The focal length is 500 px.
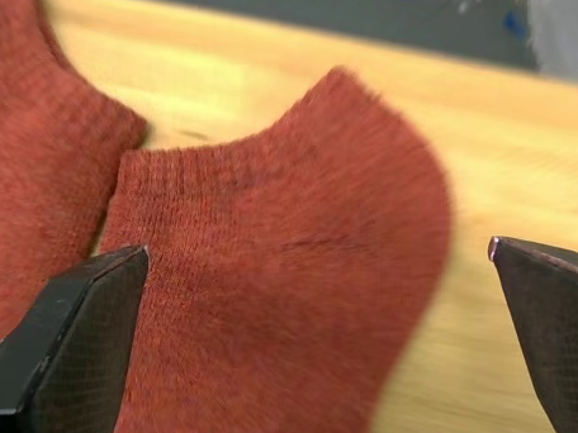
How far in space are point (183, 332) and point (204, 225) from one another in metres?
0.028

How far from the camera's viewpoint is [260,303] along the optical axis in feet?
0.403

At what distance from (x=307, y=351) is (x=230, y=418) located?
2.4 centimetres

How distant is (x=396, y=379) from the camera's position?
12.4 cm

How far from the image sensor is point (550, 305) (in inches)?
3.27

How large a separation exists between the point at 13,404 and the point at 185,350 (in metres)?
0.065

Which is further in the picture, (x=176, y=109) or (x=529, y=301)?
(x=176, y=109)

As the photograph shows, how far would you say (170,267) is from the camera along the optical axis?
0.125 metres

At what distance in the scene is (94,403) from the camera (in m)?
0.073

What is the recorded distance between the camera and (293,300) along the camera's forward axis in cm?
12.3

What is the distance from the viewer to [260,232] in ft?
0.429

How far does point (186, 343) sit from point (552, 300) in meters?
0.080

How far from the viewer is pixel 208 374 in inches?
4.67

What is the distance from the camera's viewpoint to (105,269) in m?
0.082

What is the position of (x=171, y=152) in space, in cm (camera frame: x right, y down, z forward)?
(-3.2, -1.8, 13.6)

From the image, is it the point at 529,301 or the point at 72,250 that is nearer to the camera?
the point at 529,301

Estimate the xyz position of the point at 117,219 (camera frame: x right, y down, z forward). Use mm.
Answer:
(-45, 1, 128)

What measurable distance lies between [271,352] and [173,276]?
31 millimetres

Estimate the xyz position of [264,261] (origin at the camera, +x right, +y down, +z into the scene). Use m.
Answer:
(-0.006, 0.012, 0.127)

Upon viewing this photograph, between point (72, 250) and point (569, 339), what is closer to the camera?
point (569, 339)

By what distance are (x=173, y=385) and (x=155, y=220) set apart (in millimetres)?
42
